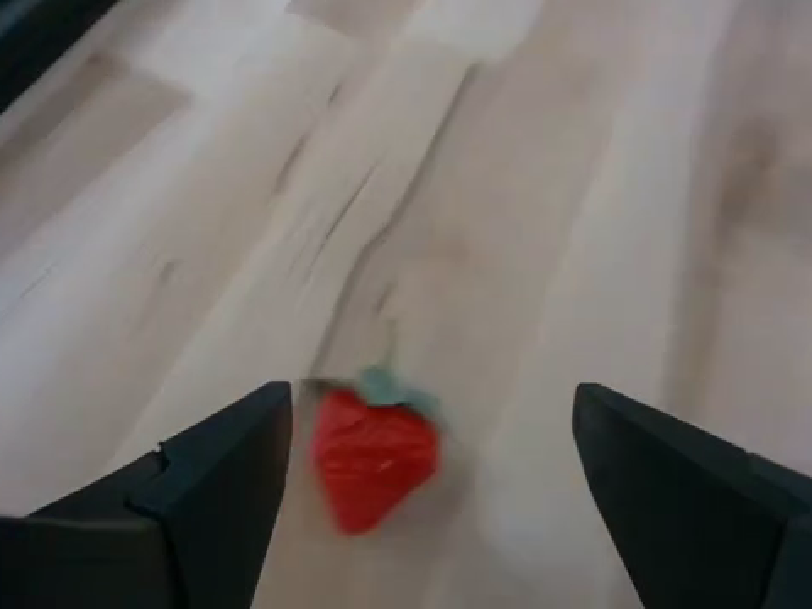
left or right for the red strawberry left
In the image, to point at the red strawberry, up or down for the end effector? down
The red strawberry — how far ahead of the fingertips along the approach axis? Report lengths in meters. around 0.013 m
